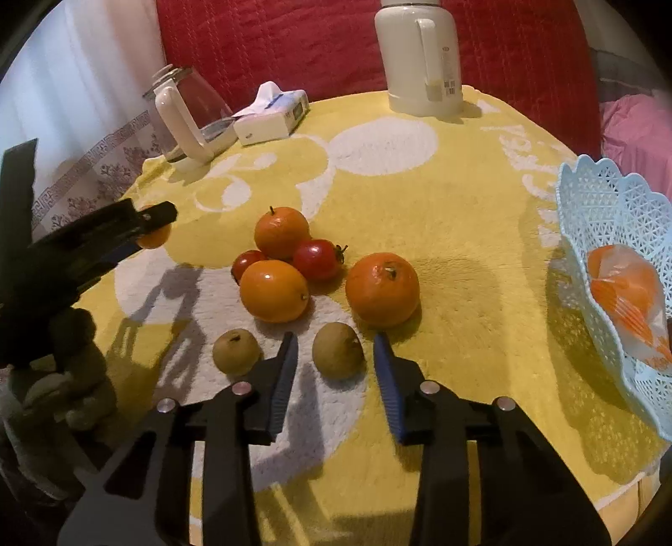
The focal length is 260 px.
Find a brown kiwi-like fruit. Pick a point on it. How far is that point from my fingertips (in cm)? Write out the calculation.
Where the fingertips would meet: at (335, 346), depth ≈ 12.9 cm
Brown kiwi-like fruit: at (337, 347), depth ≈ 11.8 cm
Forward = object depth - fingertip depth = 11.8 - 12.9 = -1.1 cm
Right of the fingertips ≈ 0.1 cm
Down from the fingertips ≈ -0.2 cm
Total distance = sqrt(forward^2 + right^2 + down^2) = sqrt((-1.1)^2 + 0.1^2 + (-0.2)^2) = 1.1 cm
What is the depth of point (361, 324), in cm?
14.7
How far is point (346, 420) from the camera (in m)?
0.115
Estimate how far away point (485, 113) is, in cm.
29.3
